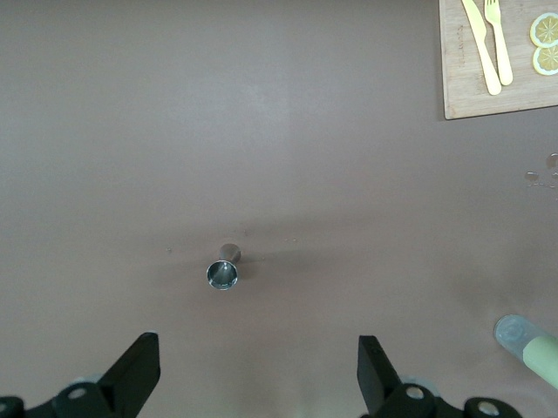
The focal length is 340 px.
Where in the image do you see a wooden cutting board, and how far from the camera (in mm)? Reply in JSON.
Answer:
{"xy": [458, 88], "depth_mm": 583}

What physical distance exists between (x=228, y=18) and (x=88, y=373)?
718mm

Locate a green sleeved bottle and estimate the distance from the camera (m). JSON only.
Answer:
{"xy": [534, 347], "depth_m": 0.601}

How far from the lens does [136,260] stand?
62.9 centimetres

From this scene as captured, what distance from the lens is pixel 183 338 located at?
663 millimetres

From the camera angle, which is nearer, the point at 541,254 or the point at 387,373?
the point at 387,373

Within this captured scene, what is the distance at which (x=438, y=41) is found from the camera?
582 mm

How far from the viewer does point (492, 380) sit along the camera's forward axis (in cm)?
71.7

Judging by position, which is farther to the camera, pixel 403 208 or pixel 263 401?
pixel 263 401

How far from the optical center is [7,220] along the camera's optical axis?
1.977ft

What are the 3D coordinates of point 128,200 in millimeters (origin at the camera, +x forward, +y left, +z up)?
(608, 277, 22)

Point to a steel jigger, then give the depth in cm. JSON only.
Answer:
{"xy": [224, 269], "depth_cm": 55.6}

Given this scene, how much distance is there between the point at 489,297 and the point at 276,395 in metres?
0.481

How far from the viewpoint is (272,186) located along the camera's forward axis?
2.022ft

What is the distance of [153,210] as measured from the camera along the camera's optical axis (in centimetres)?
61.3

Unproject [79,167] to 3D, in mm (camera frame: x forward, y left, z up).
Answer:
(592, 358, 80)

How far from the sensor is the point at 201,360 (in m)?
0.674

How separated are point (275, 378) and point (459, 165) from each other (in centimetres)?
55.3

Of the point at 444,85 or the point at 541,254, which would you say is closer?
the point at 444,85

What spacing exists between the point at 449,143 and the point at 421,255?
0.218 metres
